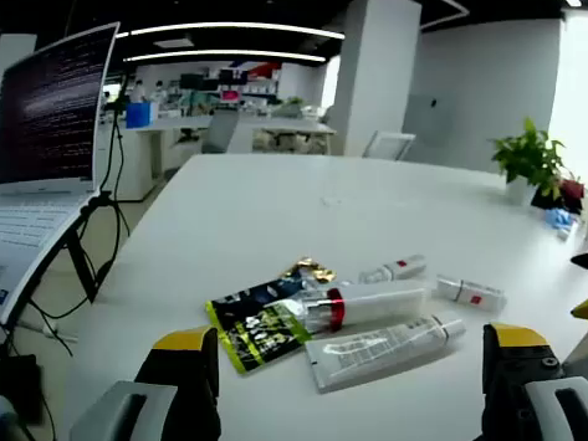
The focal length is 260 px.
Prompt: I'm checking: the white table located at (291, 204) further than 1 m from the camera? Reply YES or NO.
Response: NO

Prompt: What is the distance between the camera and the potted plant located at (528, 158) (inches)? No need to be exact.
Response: 29 in

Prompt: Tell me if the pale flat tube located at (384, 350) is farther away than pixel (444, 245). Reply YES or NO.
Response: NO

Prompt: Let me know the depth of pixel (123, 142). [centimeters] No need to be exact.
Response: 205 cm

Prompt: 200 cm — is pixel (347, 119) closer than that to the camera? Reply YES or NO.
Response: NO

